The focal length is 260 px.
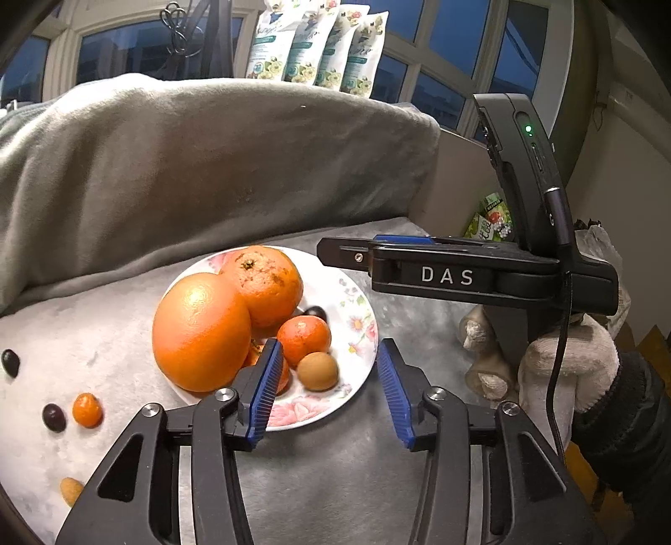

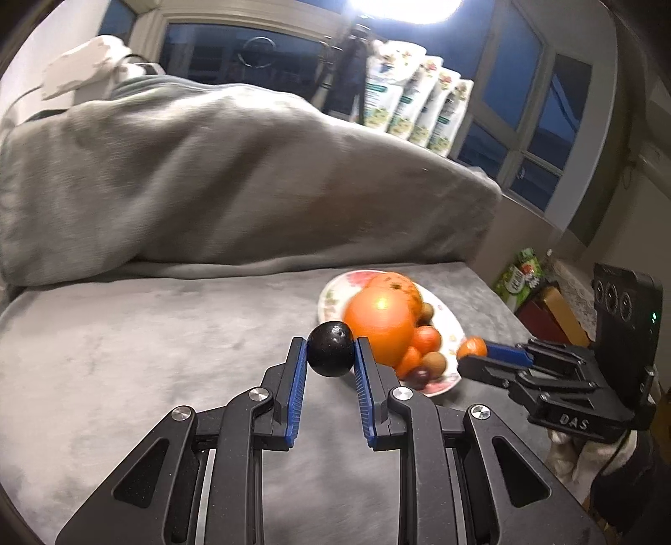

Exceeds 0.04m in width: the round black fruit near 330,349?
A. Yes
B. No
B
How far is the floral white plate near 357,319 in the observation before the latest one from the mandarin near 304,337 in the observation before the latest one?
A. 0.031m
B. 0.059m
B
